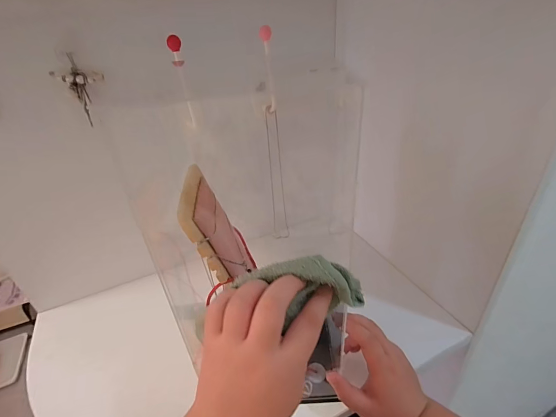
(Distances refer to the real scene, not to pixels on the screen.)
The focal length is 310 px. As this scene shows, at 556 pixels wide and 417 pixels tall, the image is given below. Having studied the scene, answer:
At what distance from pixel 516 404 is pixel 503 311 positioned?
1.250ft

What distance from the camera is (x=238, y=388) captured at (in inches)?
8.26

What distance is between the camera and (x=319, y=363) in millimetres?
393

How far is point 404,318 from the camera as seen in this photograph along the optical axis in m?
0.583

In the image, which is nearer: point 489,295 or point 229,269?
point 229,269

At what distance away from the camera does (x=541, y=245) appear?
57.73 inches

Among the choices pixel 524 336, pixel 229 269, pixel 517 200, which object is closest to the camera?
pixel 229 269

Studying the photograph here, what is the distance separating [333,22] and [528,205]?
38.0 centimetres

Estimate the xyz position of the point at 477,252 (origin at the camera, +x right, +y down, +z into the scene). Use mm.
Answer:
(245, 55, 382)

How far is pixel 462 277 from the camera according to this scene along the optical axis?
0.413 metres

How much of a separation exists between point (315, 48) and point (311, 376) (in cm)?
48.7

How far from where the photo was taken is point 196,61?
0.469m

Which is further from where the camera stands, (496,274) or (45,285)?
(45,285)

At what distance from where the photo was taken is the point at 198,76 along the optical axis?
0.472m

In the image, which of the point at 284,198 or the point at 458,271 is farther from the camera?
the point at 284,198

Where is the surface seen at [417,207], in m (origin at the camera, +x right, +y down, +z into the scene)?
(0.201, -0.001, 0.449)

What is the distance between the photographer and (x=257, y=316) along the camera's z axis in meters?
0.209

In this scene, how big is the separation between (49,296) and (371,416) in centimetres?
49.9

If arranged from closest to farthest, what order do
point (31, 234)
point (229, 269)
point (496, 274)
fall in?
point (229, 269), point (496, 274), point (31, 234)

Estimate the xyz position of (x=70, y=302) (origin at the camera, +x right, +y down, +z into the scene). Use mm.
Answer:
(-343, 156, 513)

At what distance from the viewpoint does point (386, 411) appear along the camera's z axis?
0.327 m

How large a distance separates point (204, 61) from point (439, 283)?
48.4cm

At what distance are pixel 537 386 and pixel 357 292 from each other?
5.510ft
